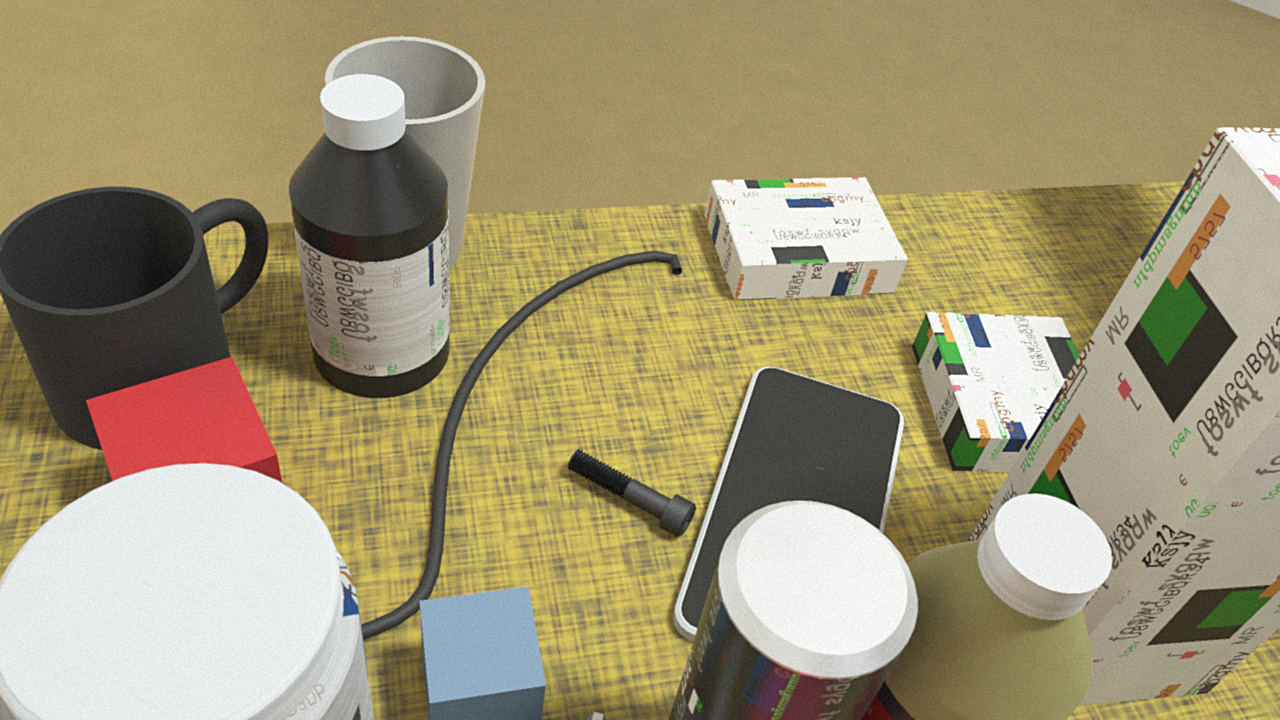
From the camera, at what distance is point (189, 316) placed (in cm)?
41.5

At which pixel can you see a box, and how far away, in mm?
(991, 382), 493 mm

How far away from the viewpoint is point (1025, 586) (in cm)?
26.9

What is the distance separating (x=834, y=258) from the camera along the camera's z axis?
54.0 cm

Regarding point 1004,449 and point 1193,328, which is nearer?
point 1193,328

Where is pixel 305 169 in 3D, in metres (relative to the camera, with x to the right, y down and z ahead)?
(-0.128, -0.073, 0.414)

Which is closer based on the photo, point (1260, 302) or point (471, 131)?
point (1260, 302)

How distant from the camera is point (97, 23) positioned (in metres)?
1.774

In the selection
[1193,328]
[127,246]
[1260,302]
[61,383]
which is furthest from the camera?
[127,246]

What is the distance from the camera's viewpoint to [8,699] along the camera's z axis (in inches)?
8.60

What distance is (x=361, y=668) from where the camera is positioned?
26.7 cm

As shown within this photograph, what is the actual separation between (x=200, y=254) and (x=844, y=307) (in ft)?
1.011

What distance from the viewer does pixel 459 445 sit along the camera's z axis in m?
0.463

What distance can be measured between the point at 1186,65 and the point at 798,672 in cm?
223.0

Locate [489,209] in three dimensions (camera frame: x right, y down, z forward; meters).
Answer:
(-0.219, -0.219, 1.569)

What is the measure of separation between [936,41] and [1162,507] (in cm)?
190.7

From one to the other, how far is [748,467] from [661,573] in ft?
0.208

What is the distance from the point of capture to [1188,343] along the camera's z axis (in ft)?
1.036
